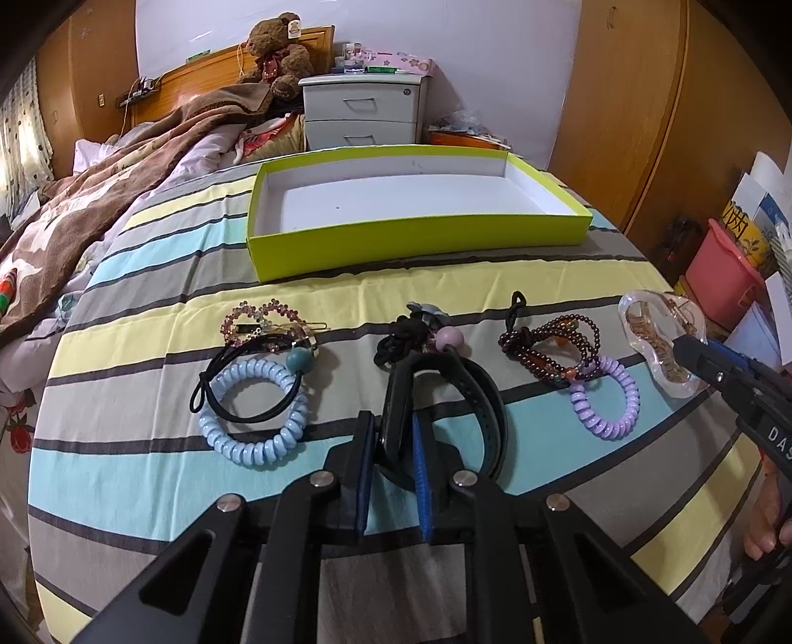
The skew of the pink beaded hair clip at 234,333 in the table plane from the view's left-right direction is 4°.
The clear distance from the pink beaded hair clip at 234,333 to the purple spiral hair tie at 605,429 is 5.2 in.
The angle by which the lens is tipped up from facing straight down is 40°.
